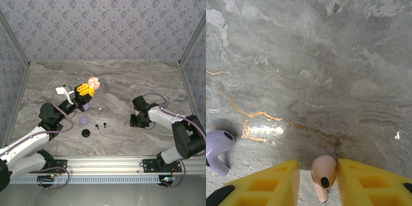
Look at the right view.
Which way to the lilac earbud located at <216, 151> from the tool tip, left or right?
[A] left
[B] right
A
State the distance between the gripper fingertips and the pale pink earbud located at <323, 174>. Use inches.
0.4 inches
